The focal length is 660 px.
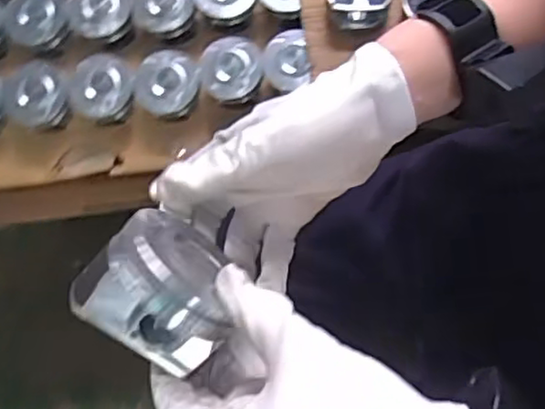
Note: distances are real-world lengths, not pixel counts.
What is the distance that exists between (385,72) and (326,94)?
3.3 centimetres

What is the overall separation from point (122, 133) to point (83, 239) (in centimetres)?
40.0

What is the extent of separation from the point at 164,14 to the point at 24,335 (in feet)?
2.120

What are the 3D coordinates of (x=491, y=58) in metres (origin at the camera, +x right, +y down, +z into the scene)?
(0.122, -0.081, 0.349)

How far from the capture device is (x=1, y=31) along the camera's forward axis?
790 millimetres

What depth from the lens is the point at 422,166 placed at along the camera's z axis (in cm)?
52.0

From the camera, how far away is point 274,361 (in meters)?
0.313

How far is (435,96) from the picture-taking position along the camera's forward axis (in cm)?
36.2

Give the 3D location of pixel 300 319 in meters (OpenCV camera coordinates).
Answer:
(0.015, 0.054, 0.321)

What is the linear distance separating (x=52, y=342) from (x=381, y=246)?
2.574 feet

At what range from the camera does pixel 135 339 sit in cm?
32.3

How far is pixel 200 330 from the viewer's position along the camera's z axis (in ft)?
1.039

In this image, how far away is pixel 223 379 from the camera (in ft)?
1.194

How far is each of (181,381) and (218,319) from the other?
39 mm

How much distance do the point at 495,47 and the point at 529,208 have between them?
177 millimetres

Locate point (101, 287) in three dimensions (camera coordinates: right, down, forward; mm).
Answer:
(-76, 36, 315)

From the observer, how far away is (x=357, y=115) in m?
0.333

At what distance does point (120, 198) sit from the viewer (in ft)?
3.135
